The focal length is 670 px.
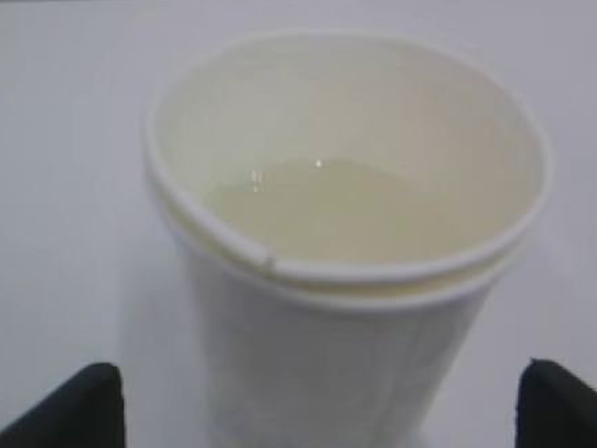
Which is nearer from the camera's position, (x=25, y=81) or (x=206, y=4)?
(x=25, y=81)

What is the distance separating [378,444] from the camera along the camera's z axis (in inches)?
6.12

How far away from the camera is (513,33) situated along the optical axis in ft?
1.130

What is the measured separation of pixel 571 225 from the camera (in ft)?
0.742

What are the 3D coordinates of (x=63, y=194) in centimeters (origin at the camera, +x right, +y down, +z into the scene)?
(-7.8, -1.0, 22.5)

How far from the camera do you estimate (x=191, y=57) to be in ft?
0.997

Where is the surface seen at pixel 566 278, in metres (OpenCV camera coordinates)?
(0.083, 0.017, 0.206)

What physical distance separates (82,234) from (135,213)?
0.018m

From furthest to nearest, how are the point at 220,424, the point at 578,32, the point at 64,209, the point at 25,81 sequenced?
1. the point at 578,32
2. the point at 25,81
3. the point at 64,209
4. the point at 220,424

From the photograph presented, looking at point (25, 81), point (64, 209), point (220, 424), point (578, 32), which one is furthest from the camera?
point (578, 32)

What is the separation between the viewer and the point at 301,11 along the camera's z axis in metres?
0.350

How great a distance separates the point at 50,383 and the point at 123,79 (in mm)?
156

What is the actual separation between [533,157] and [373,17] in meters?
0.145

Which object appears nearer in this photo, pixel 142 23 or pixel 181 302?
pixel 181 302

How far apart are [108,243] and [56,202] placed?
0.093 ft

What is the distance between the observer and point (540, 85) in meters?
0.302

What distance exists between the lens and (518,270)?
207 millimetres

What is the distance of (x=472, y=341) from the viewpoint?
184 mm

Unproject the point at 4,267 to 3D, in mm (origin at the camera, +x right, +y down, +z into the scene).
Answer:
(-85, 13, 197)

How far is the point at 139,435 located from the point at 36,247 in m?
0.076

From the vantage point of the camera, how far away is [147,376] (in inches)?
6.68

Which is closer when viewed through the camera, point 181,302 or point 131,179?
point 181,302

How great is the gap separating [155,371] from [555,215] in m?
0.144
